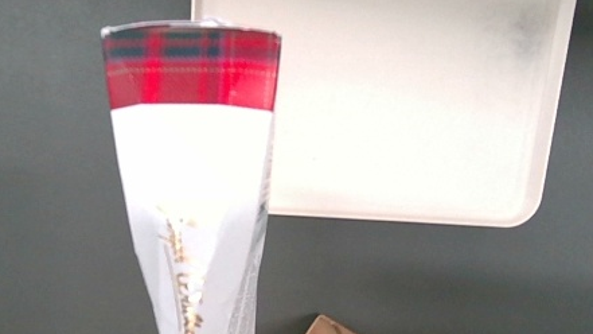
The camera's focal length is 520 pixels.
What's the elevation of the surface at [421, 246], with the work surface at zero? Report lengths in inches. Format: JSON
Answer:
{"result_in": 0.0}
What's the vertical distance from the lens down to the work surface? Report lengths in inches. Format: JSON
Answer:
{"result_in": 21.8}
